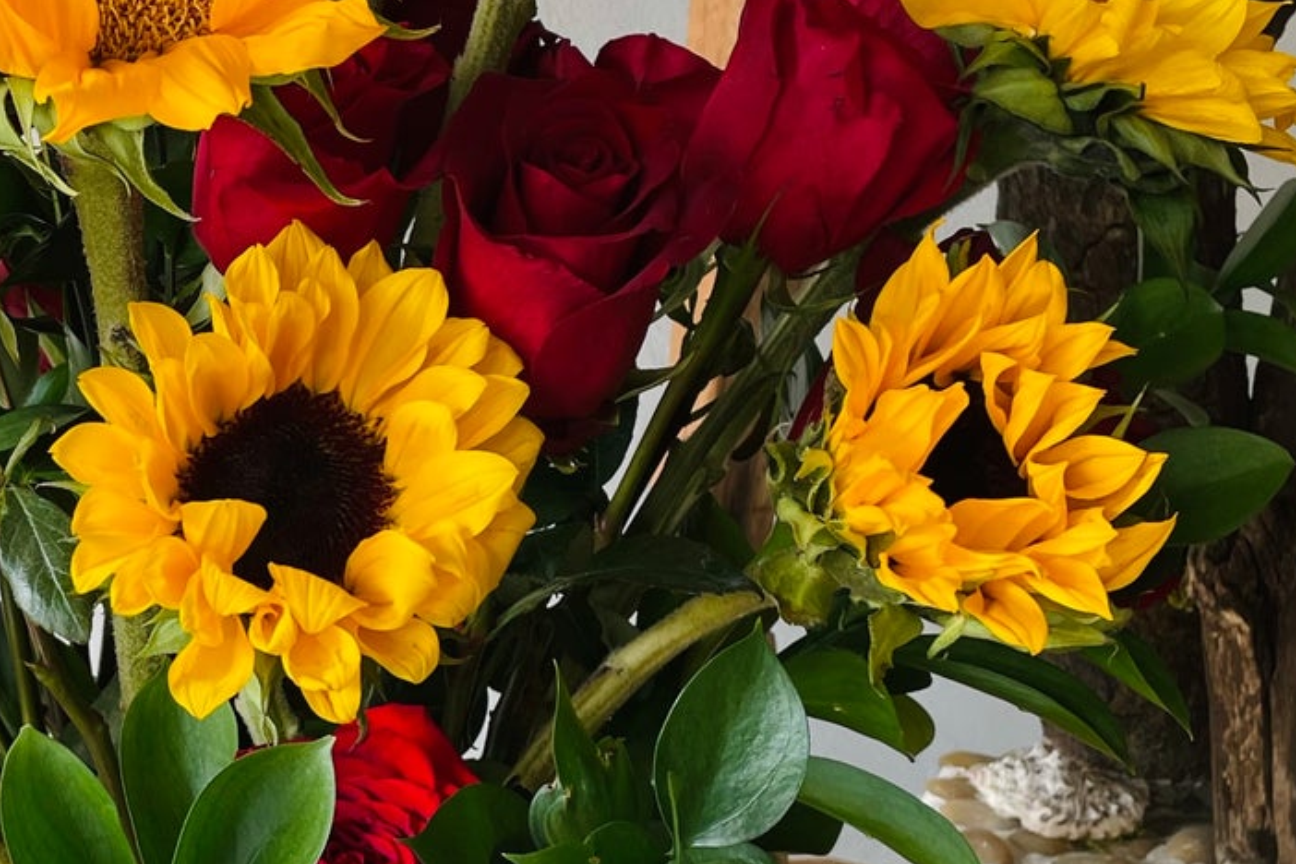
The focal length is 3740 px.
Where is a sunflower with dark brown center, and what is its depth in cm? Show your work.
Location: (301, 475)
Edge pixels: (113, 612), (497, 336)
Size in pixels = sqrt((497 - 113)^2 + (612 - 336)^2) = 473 px
True size: about 9.4 cm
Distance from the camera = focal length * true size / size in pixels = 3740 * 9.4 / 473 = 74.3 cm
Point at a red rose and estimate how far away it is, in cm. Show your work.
Location: (573, 213)
Edge pixels: (547, 432), (619, 37)
Size in pixels = sqrt((619 - 547)^2 + (432 - 37)^2) = 402 px
True size: about 8.4 cm
Distance from the camera = focal length * true size / size in pixels = 3740 * 8.4 / 402 = 78.1 cm
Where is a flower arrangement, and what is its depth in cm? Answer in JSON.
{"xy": [274, 444], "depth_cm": 75.2}
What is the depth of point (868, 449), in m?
0.754
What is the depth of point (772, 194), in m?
0.797
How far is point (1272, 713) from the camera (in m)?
1.157
